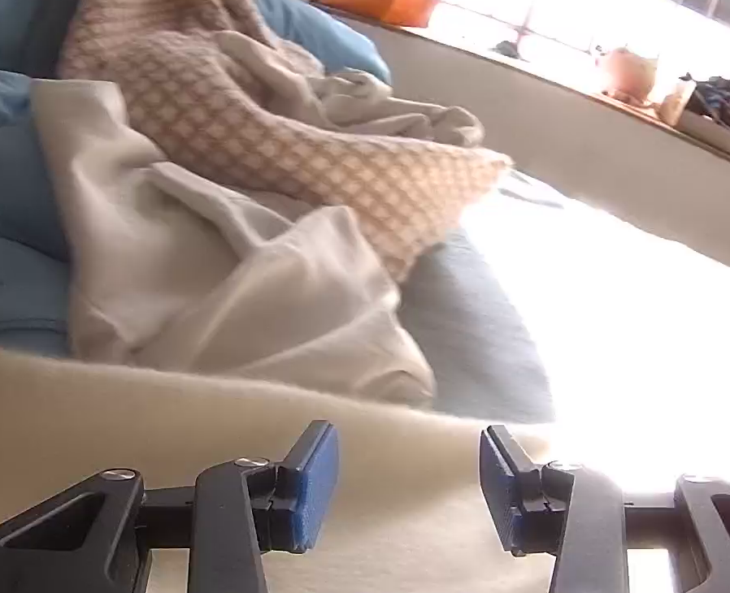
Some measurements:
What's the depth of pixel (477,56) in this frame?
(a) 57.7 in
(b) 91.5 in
(a)
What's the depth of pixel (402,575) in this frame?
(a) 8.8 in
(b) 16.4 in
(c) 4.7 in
(a)
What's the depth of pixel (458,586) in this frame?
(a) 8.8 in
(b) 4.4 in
(a)
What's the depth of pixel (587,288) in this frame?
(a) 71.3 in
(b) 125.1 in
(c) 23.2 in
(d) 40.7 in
(c)
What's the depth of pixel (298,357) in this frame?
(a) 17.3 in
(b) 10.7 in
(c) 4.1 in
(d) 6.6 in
(b)
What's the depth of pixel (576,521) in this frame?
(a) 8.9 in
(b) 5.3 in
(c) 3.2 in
(c)
